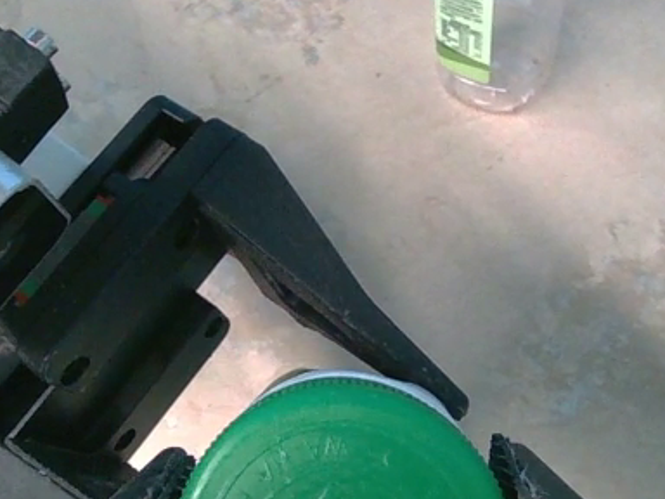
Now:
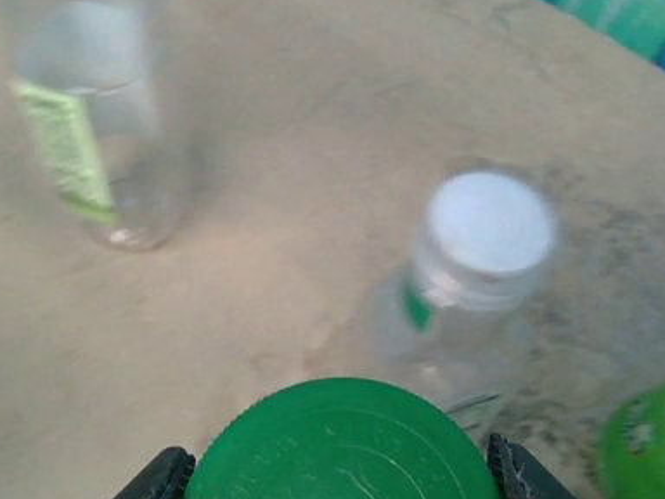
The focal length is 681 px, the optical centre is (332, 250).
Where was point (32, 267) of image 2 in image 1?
[400, 120]
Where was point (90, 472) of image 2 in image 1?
[452, 301]
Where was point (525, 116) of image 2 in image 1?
out of view
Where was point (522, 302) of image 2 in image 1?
out of view
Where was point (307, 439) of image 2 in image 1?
moved
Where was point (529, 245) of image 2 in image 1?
out of view
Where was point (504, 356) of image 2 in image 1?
out of view
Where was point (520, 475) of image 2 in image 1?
on the gripper
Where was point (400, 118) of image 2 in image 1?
out of view
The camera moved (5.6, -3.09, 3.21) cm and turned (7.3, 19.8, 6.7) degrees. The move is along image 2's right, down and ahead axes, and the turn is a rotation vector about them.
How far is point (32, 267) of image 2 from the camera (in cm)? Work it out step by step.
Same point in image 1: (400, 120)
Lens distortion: small
With the camera's turn undone = (400, 120) rotated by (-7.3, -19.8, -6.7) degrees = (151, 213)
Parallax in x = 151 - 32 = 119 px
Pixels from centre = 151 - 332 = -181 px
Depth = (focal length * move right - pixels from centre * move ahead) / parallax = (681 * 5.6 - (-181) * 3.21) / 119 = (3813.6 - (-581.01)) / 119 = 4394.61 / 119 = 36.9 cm
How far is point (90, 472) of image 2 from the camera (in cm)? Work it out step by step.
Same point in image 1: (452, 301)
Lens distortion: small
With the camera's turn undone = (452, 301) rotated by (-7.3, -19.8, -6.7) degrees = (225, 389)
Parallax in x = 225 - 90 = 135 px
Pixels from centre = 225 - 332 = -107 px
Depth = (focal length * move right - pixels from centre * move ahead) / parallax = (681 * 5.6 - (-107) * 3.21) / 135 = (3813.6 - (-343.47)) / 135 = 4157.07 / 135 = 30.8 cm
